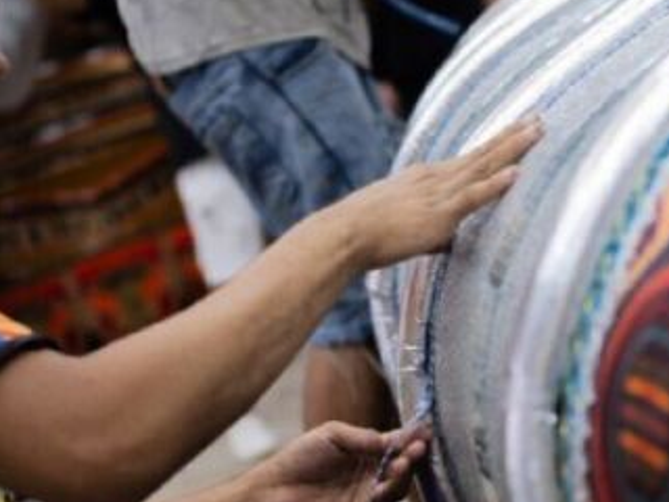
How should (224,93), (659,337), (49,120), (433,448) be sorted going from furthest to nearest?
(49,120) > (224,93) > (433,448) > (659,337)

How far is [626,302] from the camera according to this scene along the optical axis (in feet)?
3.51

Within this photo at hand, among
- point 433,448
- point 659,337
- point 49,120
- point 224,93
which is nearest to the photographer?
point 659,337

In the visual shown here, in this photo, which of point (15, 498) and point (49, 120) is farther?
point (49, 120)

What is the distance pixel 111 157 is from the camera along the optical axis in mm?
5116

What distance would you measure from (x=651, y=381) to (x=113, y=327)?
13.6ft

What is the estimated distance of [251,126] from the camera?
249cm

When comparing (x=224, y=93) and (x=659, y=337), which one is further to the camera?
(x=224, y=93)

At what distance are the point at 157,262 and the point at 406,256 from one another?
380cm

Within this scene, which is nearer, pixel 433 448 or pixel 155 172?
pixel 433 448

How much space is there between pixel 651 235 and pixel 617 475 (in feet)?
0.50

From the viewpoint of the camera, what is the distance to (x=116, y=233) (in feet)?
16.8

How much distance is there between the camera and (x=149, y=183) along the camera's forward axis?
527 centimetres

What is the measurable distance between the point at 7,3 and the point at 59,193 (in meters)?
0.57

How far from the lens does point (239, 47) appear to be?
2.53 m

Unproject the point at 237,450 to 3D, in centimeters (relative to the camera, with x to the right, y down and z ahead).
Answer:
(-22, 46, 394)

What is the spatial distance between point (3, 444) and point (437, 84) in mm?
856

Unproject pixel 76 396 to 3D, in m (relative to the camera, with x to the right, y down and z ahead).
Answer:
(-0.19, 0.11, 1.29)

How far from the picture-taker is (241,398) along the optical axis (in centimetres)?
135

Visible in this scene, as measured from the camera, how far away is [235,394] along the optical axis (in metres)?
1.35

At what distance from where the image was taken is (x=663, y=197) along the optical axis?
108 centimetres

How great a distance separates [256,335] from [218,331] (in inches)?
1.2

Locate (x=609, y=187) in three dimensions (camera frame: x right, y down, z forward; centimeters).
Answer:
(18, -4, 113)
